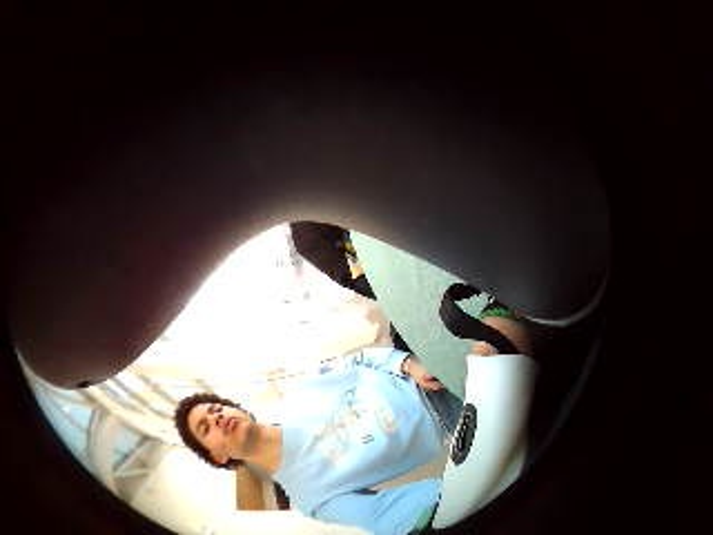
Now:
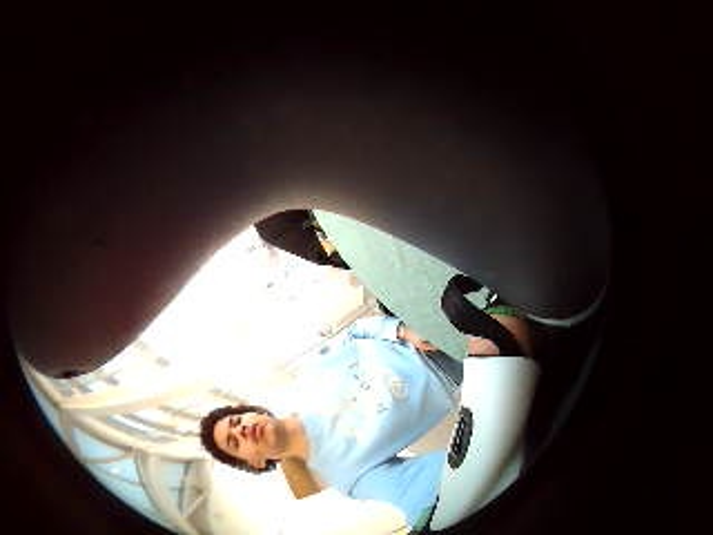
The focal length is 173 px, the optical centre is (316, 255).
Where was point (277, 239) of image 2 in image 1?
[312, 255]
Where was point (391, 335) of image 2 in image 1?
[394, 368]
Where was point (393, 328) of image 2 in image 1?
[398, 362]
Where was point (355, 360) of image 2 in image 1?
[352, 386]
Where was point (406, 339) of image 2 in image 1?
[409, 375]
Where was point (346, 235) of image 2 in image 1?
[373, 255]
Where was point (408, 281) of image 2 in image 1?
[423, 306]
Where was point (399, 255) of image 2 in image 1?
[418, 275]
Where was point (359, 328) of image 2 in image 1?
[365, 357]
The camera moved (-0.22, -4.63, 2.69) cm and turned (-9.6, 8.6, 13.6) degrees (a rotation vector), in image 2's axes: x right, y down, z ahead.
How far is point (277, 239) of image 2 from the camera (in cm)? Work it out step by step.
In image 1: (312, 255)
Lens distortion: small
With the camera's turn undone = (312, 255) rotated by (9.6, -8.6, -13.6) degrees = (282, 230)
Disparity in y = 230 − 239 = -9 px, too small to triangulate
Estimated depth ≈ 76.1 cm
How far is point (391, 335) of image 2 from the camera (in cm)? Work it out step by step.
In image 1: (394, 368)
Lens distortion: too large to triangulate
Estimated depth ≈ 45.9 cm
